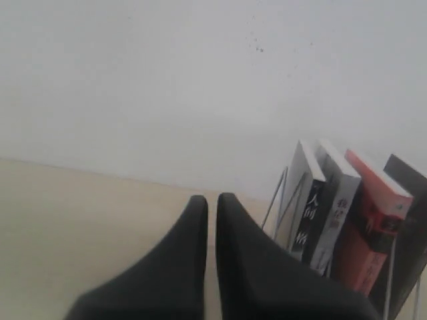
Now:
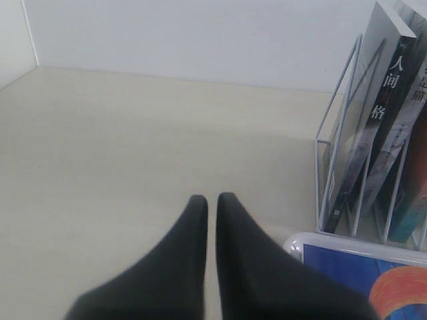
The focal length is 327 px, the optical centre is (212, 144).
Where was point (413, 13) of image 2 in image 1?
[326, 155]
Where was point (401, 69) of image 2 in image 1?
[316, 205]
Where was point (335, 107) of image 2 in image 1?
[272, 219]
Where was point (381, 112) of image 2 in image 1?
[304, 238]
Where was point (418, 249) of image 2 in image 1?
out of view
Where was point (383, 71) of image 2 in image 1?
[303, 203]
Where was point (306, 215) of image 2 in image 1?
out of view
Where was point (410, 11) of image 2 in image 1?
[324, 152]
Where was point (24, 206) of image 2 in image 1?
out of view
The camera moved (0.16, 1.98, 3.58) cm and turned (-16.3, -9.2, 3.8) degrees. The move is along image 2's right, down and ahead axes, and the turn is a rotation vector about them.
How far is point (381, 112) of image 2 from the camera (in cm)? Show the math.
Same point in image 1: (304, 238)
Lens distortion: small
Corrected for the turn = (304, 238) rotated by (16.3, 9.2, -3.8) degrees = (363, 137)
Shift in y = 137 - 112 = 25 px
Pixels from centre = 137 - 144 = -7 px
Depth = (focal length · move down - pixels from centre · move ahead) / shift = (327 · 1.98 - (-7) · 3.58) / 25 = (647.46 - (-25.06)) / 25 = 672.52 / 25 = 26.9 cm
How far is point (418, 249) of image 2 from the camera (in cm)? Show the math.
Same point in image 1: out of view, so can't triangulate
Estimated depth ≈ 33.6 cm
